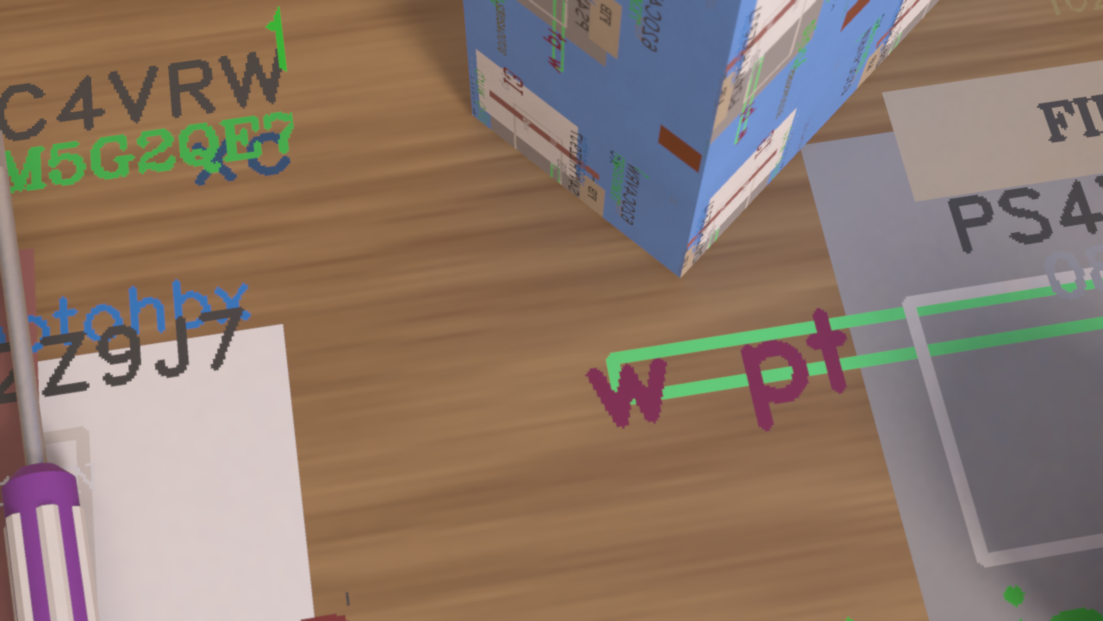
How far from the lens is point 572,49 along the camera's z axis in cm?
26.5

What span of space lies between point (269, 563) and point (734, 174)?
11.9 cm

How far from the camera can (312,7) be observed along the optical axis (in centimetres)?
33.5

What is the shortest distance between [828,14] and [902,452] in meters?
0.09

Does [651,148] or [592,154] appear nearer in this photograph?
[651,148]

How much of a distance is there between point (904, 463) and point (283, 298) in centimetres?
13.3

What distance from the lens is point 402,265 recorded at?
0.31 meters

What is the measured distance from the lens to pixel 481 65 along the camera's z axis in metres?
0.30

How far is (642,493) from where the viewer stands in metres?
0.29

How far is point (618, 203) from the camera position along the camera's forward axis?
30.2 centimetres

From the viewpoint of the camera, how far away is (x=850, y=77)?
1.027ft

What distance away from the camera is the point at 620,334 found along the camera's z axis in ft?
0.99

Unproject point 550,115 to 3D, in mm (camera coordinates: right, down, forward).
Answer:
(0, -40, 293)

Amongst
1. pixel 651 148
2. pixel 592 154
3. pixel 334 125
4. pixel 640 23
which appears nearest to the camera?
pixel 640 23

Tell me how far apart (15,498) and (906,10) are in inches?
8.25

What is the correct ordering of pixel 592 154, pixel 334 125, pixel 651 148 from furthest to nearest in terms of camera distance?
pixel 334 125, pixel 592 154, pixel 651 148

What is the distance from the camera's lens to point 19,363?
289 mm

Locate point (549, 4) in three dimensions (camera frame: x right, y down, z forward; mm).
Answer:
(0, -55, 259)

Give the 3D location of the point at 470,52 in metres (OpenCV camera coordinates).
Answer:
(-0.017, -0.053, 0.299)

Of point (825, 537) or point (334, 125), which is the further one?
point (334, 125)

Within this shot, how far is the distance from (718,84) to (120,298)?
141 mm

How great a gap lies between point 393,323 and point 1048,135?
0.497 ft
